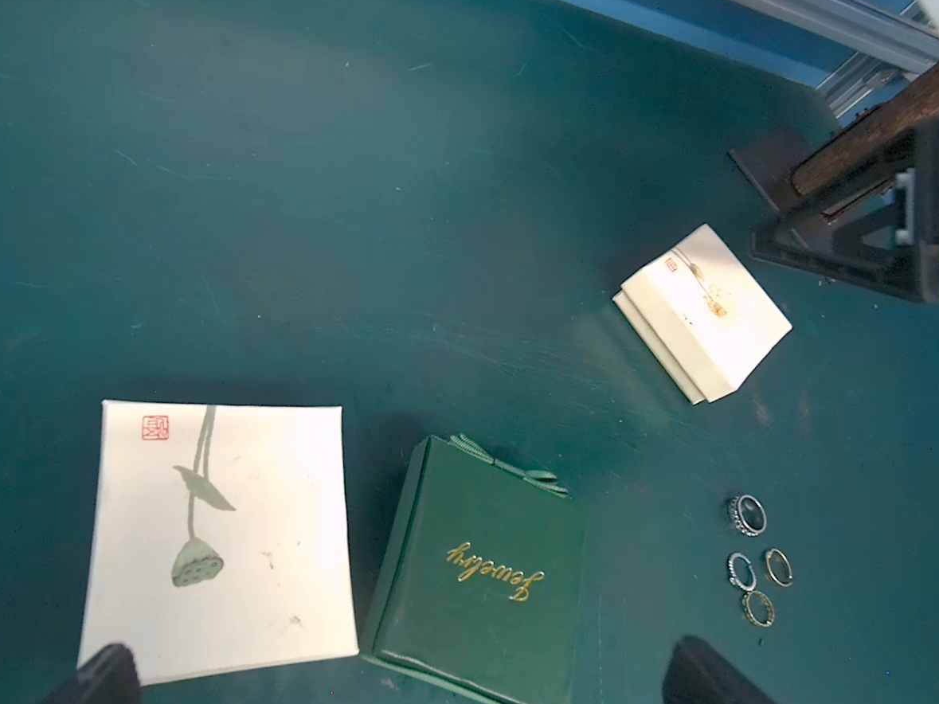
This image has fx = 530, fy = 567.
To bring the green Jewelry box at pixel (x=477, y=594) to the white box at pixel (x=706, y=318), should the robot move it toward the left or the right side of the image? right
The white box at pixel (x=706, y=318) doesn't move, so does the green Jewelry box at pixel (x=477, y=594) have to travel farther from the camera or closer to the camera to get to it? farther
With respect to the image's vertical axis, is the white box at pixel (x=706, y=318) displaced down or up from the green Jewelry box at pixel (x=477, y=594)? up
